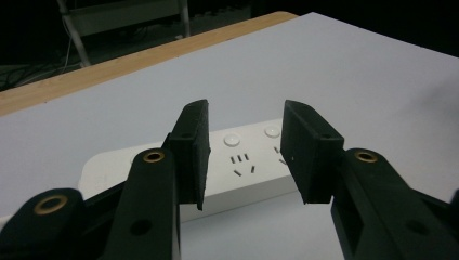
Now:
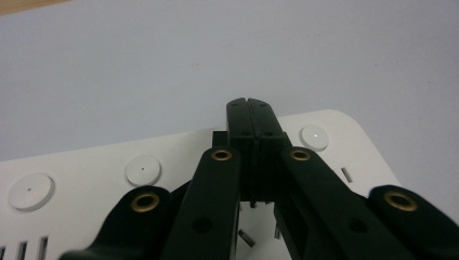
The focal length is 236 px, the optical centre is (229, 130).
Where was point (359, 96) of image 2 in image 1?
hidden
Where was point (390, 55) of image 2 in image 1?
[332, 88]
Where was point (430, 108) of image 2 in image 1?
[356, 118]
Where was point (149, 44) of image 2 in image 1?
[178, 95]
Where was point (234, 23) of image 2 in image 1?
[229, 77]
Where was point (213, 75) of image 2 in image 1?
[218, 109]
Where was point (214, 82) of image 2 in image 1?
[219, 113]
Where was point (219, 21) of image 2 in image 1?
[219, 77]
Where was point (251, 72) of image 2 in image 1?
[241, 105]
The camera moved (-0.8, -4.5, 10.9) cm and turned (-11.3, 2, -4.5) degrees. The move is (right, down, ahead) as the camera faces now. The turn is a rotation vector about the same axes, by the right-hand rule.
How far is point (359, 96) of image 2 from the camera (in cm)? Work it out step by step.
Same point in image 1: hidden, so can't triangulate
Depth by eye ~ 19.1 cm
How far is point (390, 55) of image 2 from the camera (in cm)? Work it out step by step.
Same point in image 1: (332, 88)
Lens distortion: small
With the camera's turn undone = (332, 88) rotated by (11.3, -2, 4.5) degrees = (332, 47)
Disparity in x = 332 - 390 = -58 px
Pixels from centre = 332 - 229 = 103 px
Depth = (focal length * move right - pixels from centre * move ahead) / disparity = (236 * (-0.8) - 103 * 10.9) / (-58) = (-188.8 - 1122.7) / (-58) = -1311.5 / (-58) = 22.6 cm
